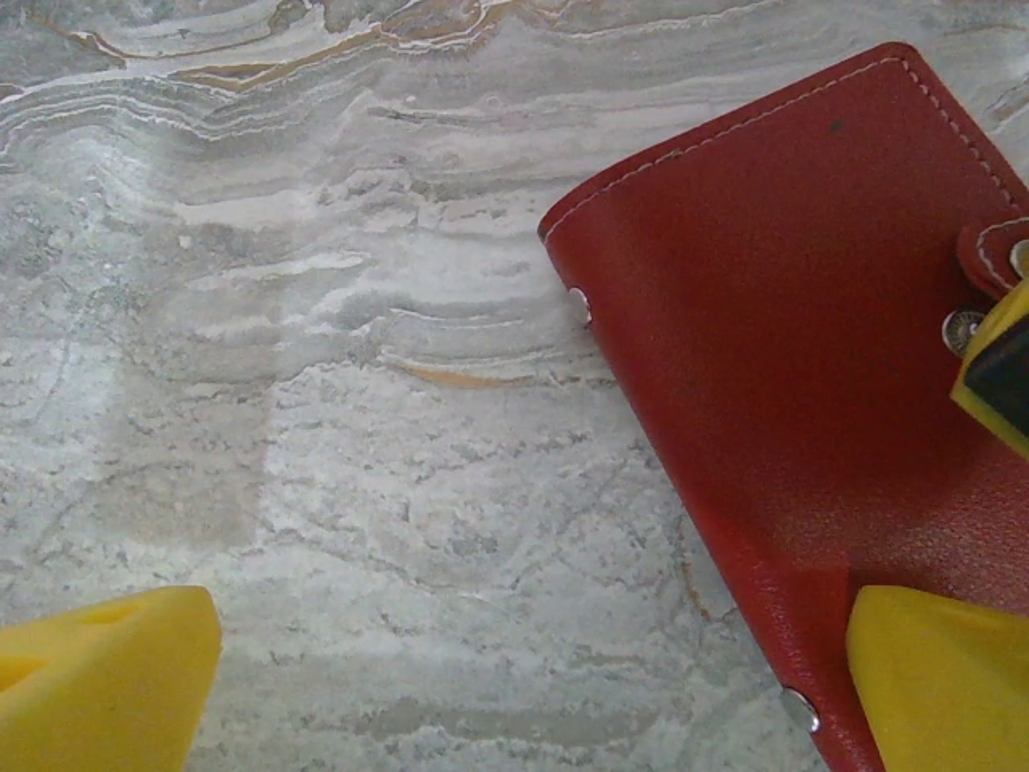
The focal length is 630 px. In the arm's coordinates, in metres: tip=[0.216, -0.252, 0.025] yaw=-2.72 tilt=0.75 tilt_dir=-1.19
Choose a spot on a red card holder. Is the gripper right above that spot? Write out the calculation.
Red card holder: at (774, 264)
Spot straight below the gripper: (528, 620)
Offset right in the picture ≈ 0.039 m
Offset up in the picture ≈ 0.055 m
Picture right, in the arm's axes = (cos(yaw), sin(yaw)) = (cos(-2.72), sin(-2.72)) = (-0.912, -0.409)
Picture up, in the arm's axes = (-sin(yaw), cos(yaw)) = (0.409, -0.912)
Move = offset right × picture right + offset up × picture up = 0.039 × (-0.912, -0.409) + 0.055 × (0.409, -0.912) = (-0.013, -0.066) m
New position = tip + move = (0.216, -0.252) + (-0.013, -0.066) = (0.203, -0.318) m
Length of the move = √((-0.013)² + (-0.066)²) = 0.067 m
Lined up (within 0.02 m)? 0.067 ≥ 0.02, so no
